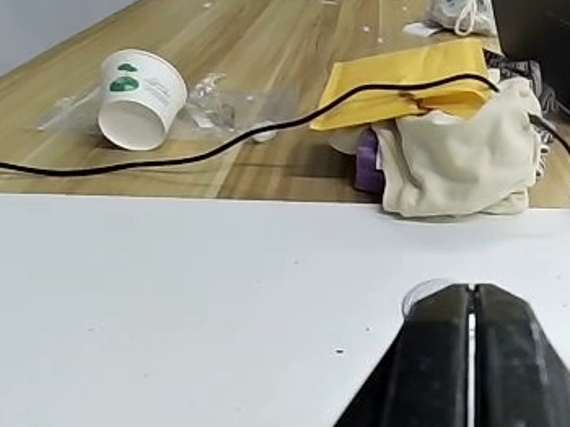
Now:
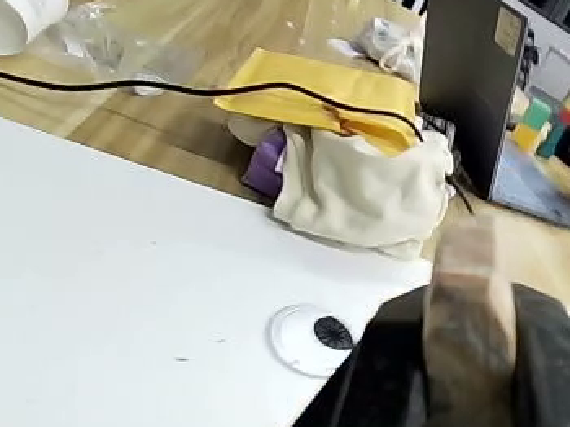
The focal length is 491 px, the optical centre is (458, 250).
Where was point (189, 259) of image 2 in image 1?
[326, 267]
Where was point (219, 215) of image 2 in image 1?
[341, 223]
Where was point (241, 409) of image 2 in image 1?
hidden
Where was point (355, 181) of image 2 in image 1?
[445, 154]
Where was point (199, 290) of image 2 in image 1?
[339, 291]
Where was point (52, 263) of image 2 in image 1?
[227, 297]
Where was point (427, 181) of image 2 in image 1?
[512, 130]
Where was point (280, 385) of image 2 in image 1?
hidden
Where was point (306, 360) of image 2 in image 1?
hidden
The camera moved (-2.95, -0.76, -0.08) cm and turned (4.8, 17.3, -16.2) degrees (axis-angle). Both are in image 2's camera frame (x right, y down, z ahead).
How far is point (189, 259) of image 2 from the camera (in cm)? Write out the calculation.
In image 1: (326, 267)
Lens distortion: small
With the camera's turn undone = (326, 267) rotated by (-4.8, -17.3, 16.2) degrees = (143, 247)
Disparity in x = 143 − 189 = -46 px
Pixels from centre = 143 − 458 = -315 px
Depth = (focal length × move right − pixels from centre × move ahead) ÷ disparity = (491 × (-2.95) − (-315) × (-0.08)) ÷ (-46) = (-1448.45 − 25.2) ÷ (-46) = -1473.65 ÷ (-46) = 32.0 cm
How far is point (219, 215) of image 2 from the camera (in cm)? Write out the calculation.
In image 1: (341, 223)
Lens distortion: small
With the camera's turn undone = (341, 223) rotated by (-4.8, -17.3, 16.2) degrees = (178, 205)
Disparity in x = 178 − 219 = -41 px
Pixels from centre = 178 − 458 = -280 px
Depth = (focal length × move right − pixels from centre × move ahead) ÷ disparity = (491 × (-2.95) − (-280) × (-0.08)) ÷ (-41) = (-1448.45 − 22.4) ÷ (-41) = -1470.85 ÷ (-41) = 35.9 cm
